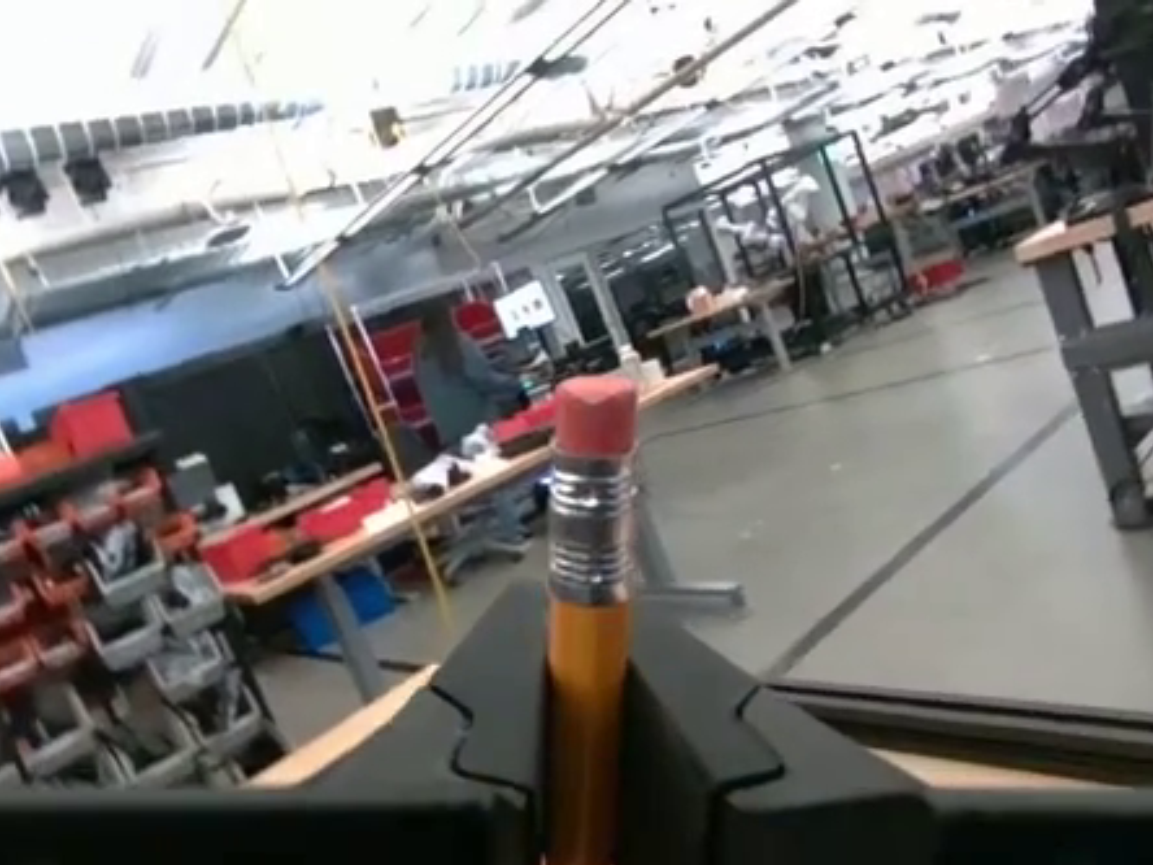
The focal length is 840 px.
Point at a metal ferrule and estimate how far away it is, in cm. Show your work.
Position in the image: (590, 515)
Opposite edges: (592, 458), (592, 603)
Size in the image = 603 - 458 = 145 px
Physical size ≈ 1.3 cm
Distance from the camera = focal length * physical size / size in the image = 840 * 1.3 / 145 = 7.5 cm
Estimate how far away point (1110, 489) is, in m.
2.172
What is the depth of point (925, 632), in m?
1.966
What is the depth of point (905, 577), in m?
2.262
